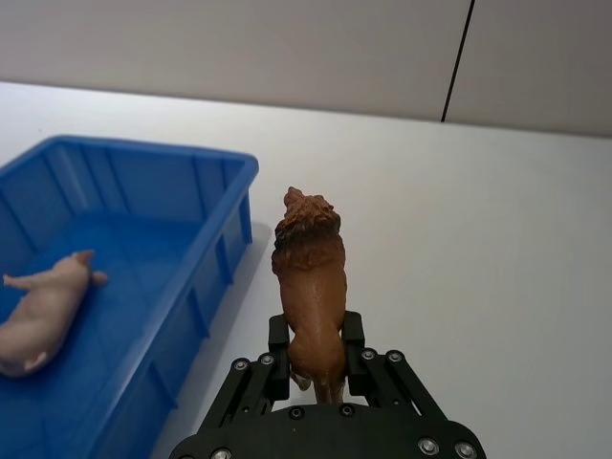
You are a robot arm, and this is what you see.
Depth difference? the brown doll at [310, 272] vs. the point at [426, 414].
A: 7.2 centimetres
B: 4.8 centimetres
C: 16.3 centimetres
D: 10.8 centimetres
B
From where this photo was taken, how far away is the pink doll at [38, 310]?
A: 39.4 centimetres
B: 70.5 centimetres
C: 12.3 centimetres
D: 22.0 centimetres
D
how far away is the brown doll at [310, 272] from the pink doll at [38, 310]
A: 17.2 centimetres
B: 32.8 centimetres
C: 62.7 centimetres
A
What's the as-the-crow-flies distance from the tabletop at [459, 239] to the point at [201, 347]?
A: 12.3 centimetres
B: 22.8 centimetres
B
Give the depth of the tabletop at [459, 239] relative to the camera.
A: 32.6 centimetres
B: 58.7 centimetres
A
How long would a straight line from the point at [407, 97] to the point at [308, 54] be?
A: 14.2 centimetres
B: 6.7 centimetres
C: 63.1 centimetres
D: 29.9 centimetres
A
